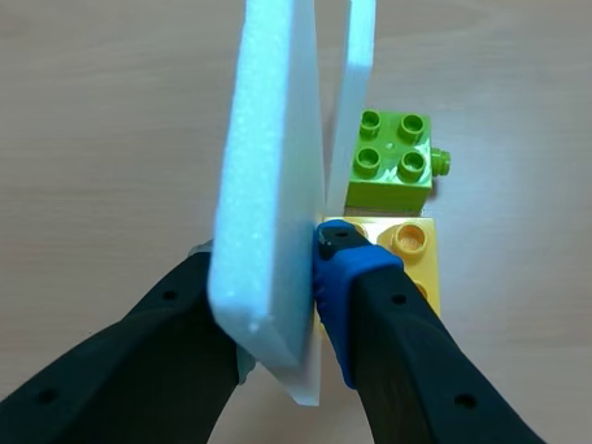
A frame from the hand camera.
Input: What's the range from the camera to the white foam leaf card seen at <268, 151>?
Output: I'd estimate 2.9 inches.
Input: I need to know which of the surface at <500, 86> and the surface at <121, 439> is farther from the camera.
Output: It would be the surface at <500, 86>.
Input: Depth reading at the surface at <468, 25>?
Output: 9.5 inches from the camera.
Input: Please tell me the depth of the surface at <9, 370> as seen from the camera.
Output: I'd say 7.0 inches.
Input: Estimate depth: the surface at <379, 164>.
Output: About 7.0 inches from the camera.
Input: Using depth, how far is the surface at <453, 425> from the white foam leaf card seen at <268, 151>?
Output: Best guess: 1.7 inches.
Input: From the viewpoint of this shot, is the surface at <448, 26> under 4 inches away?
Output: no
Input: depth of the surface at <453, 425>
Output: It's about 2.3 inches away.
